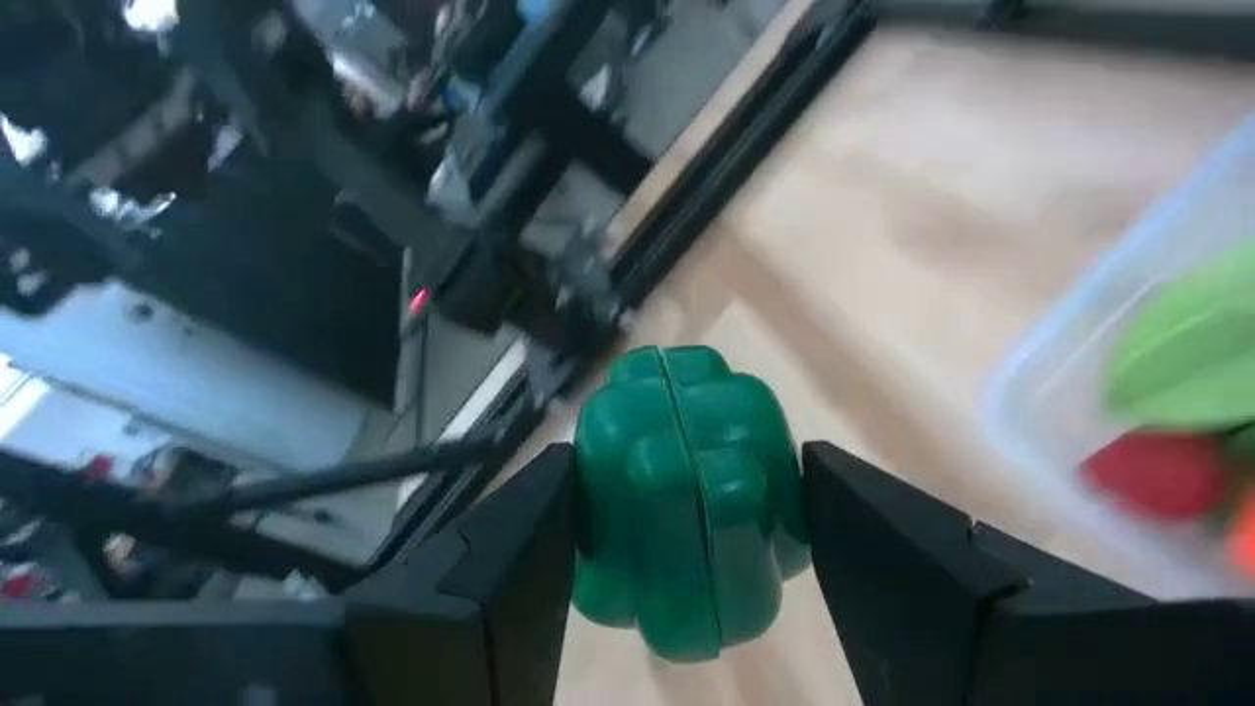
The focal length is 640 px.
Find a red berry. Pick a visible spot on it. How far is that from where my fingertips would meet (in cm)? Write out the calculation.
Where the fingertips would meet: pixel (692, 466), depth ≈ 10.9 cm
Red berry: pixel (1157, 469), depth ≈ 19.9 cm
Ahead = object depth − fingertip depth = 19.9 − 10.9 = 9.0 cm
Right of the fingertips ≈ 15.6 cm
Down from the fingertips ≈ 1.7 cm
Straight-line distance = √(ahead² + right² + down²) = √(9.0² + 15.6² + 1.7²) = 18.1 cm
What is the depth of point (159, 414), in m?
3.78
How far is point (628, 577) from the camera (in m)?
0.10
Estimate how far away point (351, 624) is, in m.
0.04
